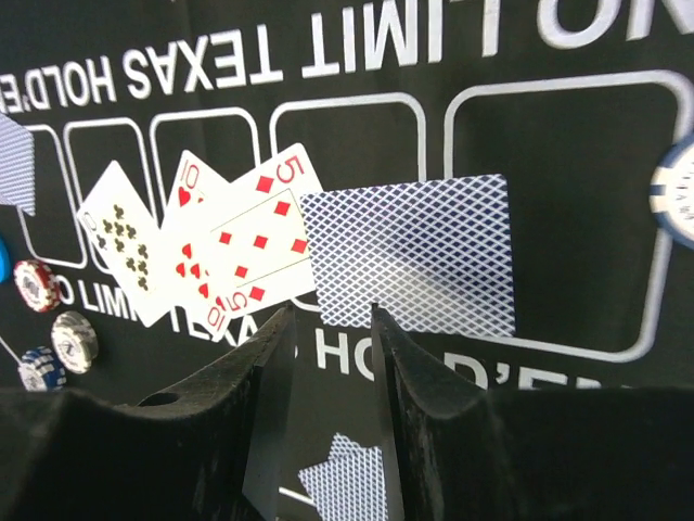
Q1. Would moving the blue-edged chip near (x=673, y=179) leftward in the camera view bring it horizontally closer to the club card near (x=114, y=217)?
A1. yes

Q2. The arm must reach the blue-edged chip near (x=673, y=179), starting from the club card near (x=114, y=217); which direction across the image is that, left or right?
A2. right

